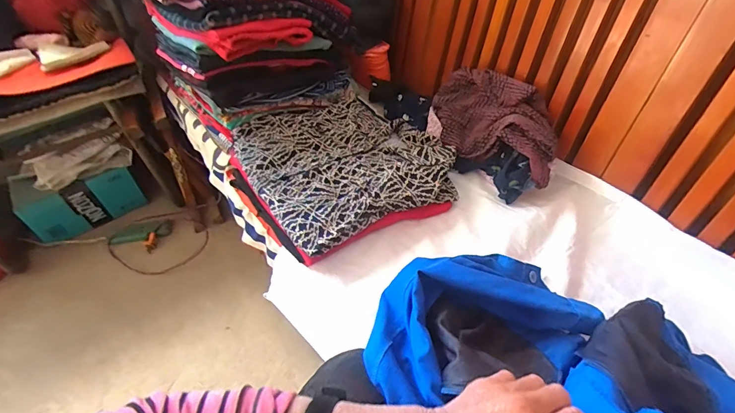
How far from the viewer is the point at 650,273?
1.948ft

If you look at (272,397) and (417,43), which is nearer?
(272,397)

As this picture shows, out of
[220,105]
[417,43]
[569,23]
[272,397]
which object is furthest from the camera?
[417,43]

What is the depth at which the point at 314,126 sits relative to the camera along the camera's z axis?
2.479 ft

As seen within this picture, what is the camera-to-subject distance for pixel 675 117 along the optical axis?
55.7 centimetres

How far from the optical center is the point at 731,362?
48.3 centimetres

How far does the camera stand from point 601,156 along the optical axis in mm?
657

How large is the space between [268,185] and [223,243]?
499 mm

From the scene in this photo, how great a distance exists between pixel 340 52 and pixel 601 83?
48.2cm

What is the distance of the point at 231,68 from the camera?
68.1cm

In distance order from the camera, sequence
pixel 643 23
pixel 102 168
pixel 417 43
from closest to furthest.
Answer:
1. pixel 643 23
2. pixel 417 43
3. pixel 102 168

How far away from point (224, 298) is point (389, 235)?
0.588 m

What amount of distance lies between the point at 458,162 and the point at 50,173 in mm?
1109

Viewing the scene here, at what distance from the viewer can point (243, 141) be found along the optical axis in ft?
2.383

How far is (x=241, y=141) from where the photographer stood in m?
0.730

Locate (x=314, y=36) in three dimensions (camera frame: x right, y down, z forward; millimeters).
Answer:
(-99, -314, 724)

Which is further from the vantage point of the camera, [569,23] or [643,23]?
[569,23]

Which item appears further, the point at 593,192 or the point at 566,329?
the point at 593,192

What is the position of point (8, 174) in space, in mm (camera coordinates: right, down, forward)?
(-953, -86, 1058)

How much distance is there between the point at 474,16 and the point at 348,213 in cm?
49.7

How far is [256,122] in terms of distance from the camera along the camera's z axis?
76.0 centimetres

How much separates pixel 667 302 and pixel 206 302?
96.1cm

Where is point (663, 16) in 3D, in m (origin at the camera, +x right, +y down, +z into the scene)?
(0.414, -0.266, 0.542)
